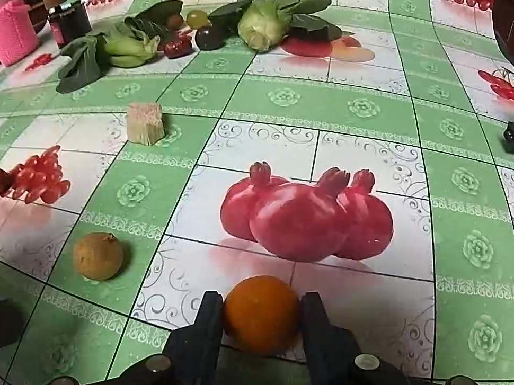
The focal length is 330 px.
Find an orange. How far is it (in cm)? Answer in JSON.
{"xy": [262, 321], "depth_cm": 10.7}
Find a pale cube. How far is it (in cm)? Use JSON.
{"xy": [145, 124], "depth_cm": 19.1}
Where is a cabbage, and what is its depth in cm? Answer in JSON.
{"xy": [262, 26], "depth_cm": 25.5}
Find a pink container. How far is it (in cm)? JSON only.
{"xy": [9, 31], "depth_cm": 33.3}
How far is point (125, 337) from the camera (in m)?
0.13
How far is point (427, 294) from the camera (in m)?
0.13
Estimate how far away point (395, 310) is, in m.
0.13
